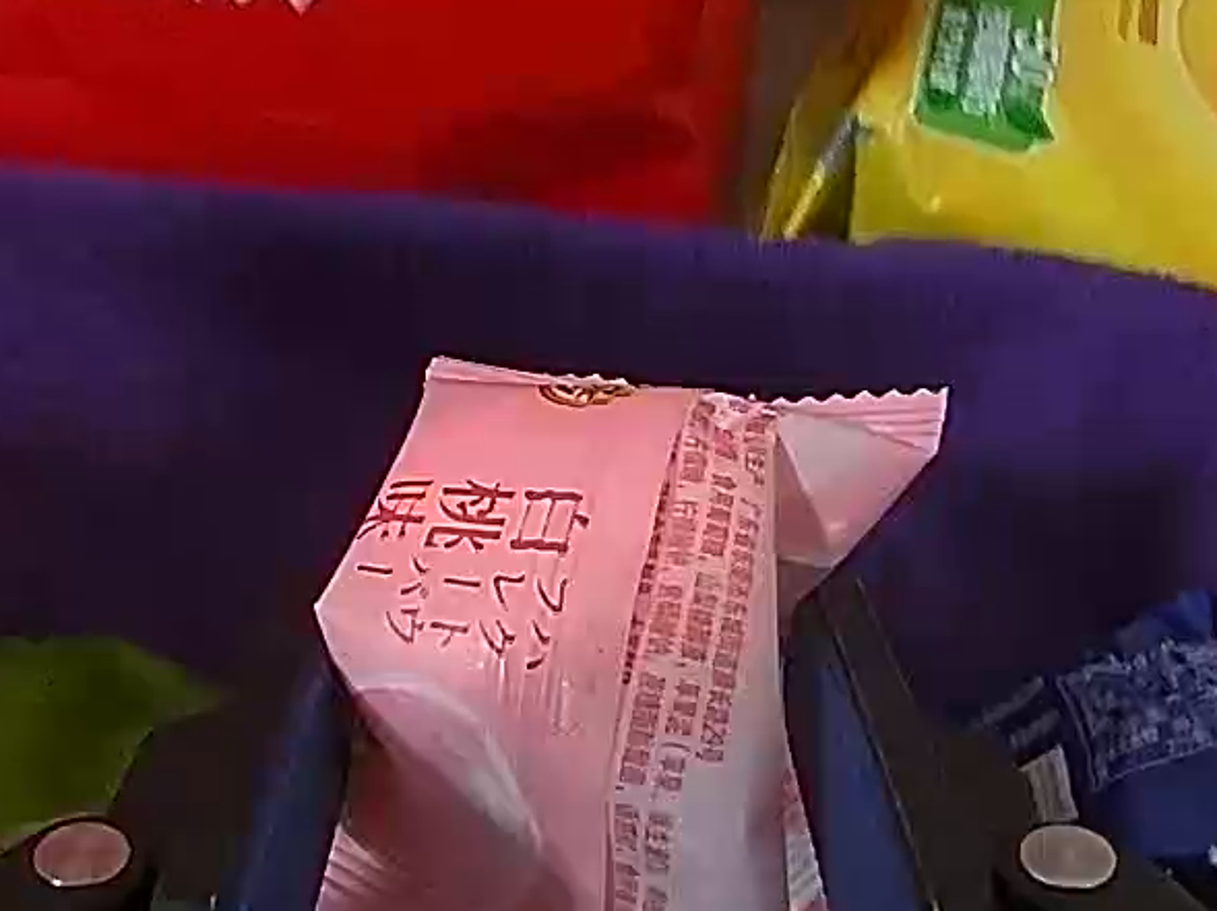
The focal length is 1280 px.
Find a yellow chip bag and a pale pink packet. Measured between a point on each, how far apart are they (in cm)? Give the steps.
Yellow chip bag: at (1151, 102), depth ≈ 23.5 cm
Pale pink packet: at (554, 595), depth ≈ 10.0 cm
Offset in the image plane ≈ 13.3 cm
Depth offset = 23.5 - 10.0 = 13.5 cm
Distance = √(offset in the image plane² + depth offset²) = √(13.3² + 13.5²) = 19.0 cm
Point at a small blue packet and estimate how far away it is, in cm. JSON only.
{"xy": [1141, 744], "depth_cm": 16.1}
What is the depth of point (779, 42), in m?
0.299
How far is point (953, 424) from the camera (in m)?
0.220
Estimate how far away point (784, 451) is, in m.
0.114
